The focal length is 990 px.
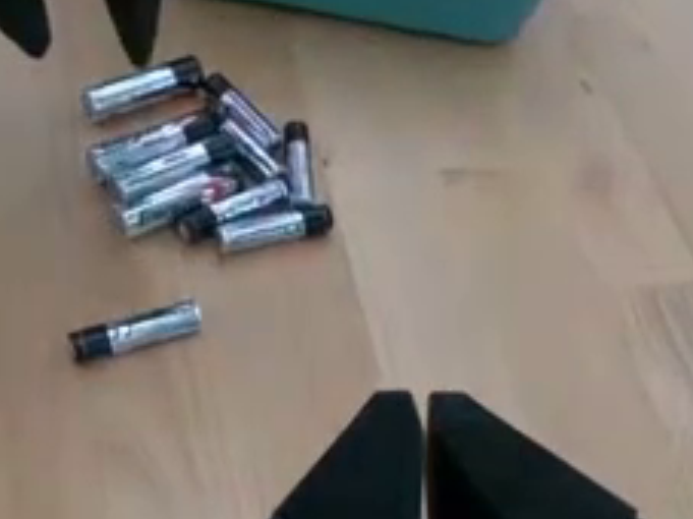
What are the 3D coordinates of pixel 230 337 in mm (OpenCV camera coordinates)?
(-39, 26, 331)

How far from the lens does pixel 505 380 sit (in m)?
0.339

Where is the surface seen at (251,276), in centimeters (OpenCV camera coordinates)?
(-3.4, 0.6, 35.0)

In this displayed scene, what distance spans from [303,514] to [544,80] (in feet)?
1.321

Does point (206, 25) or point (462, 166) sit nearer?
point (462, 166)

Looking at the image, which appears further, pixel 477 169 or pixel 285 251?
pixel 477 169

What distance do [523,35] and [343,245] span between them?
0.561 feet

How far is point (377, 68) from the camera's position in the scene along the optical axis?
43.6 centimetres

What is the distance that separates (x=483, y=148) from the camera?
41.5cm

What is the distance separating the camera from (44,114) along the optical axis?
0.384 meters

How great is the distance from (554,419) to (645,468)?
3.3cm

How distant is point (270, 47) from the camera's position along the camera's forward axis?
0.434 m

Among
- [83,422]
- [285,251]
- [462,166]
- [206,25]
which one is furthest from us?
[206,25]

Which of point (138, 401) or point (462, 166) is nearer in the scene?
point (138, 401)

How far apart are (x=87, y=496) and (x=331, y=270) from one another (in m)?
0.119

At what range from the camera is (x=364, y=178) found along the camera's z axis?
39.0cm

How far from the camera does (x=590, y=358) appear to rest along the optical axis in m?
0.352

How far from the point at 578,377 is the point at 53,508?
179 millimetres

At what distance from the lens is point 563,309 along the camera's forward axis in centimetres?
36.4

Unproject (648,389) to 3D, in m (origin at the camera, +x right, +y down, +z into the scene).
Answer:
(0.106, 0.045, 0.347)

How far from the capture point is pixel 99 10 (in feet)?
1.411

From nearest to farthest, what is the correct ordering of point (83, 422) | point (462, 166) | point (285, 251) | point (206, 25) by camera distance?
point (83, 422) < point (285, 251) < point (462, 166) < point (206, 25)

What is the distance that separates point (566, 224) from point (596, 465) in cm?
10.7
